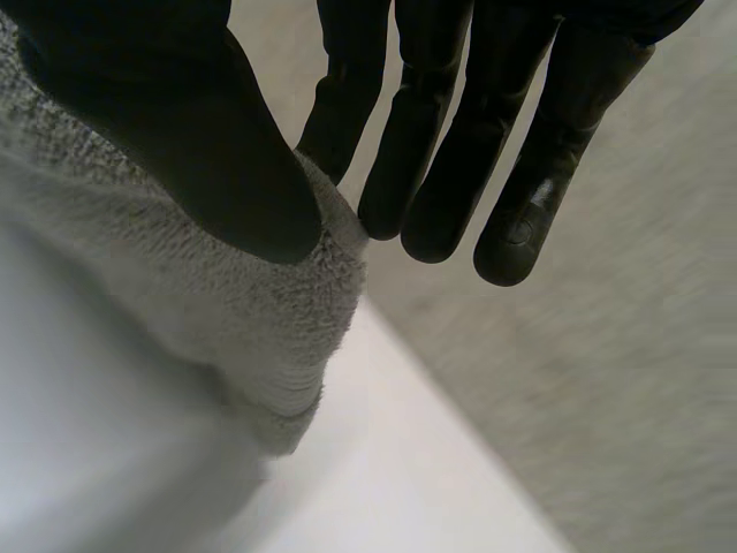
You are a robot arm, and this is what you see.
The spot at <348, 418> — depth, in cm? 51.5 centimetres
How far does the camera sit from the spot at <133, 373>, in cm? 37.5 centimetres
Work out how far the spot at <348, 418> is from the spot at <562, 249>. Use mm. 355 millimetres
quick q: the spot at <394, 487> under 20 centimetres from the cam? No
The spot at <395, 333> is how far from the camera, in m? 0.713 metres
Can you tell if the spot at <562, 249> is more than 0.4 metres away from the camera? Yes
